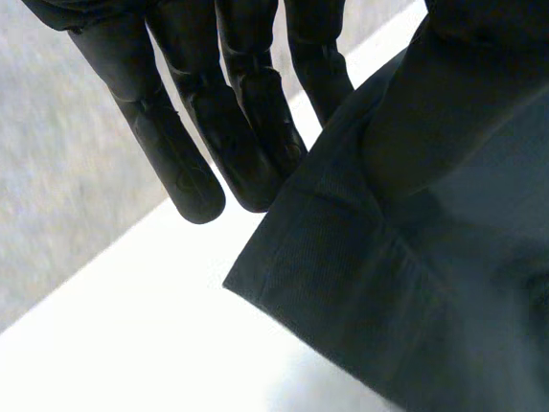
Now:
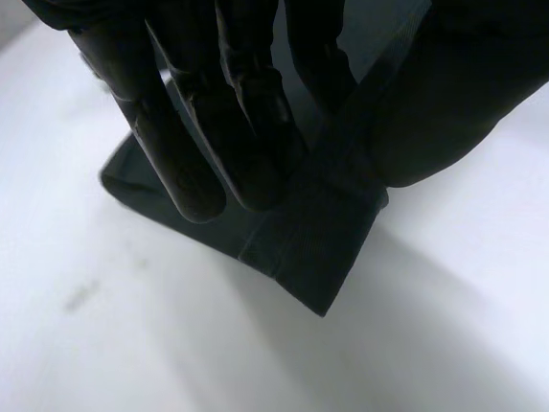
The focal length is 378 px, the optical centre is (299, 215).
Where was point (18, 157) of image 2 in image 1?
[119, 404]
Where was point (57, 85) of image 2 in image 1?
[163, 303]
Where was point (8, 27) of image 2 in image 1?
[117, 226]
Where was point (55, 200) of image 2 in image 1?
out of view
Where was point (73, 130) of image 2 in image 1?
[185, 378]
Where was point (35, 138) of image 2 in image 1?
[140, 378]
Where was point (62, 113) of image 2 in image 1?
[171, 346]
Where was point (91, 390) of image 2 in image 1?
out of view
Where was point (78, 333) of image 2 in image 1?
out of view
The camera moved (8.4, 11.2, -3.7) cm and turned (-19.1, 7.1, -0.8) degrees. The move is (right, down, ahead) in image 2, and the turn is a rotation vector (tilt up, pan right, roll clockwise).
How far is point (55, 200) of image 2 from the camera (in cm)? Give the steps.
In image 1: out of view, so can't triangulate
Estimated depth: about 31.6 cm
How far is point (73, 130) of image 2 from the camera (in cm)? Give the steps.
In image 1: (185, 378)
Lens distortion: small
Corrected for the turn = (185, 378) rotated by (19.1, -7.1, 0.8) degrees = (142, 245)
Disparity in y = 245 - 130 = 115 px
Pixels from centre = 245 - 215 = 30 px
Depth = (focal length * move down - pixels from centre * move ahead) / disparity = (378 * 11.2 - 30 * (-3.7)) / 115 = (4233.6 - (-111)) / 115 = 4344.6 / 115 = 37.8 cm
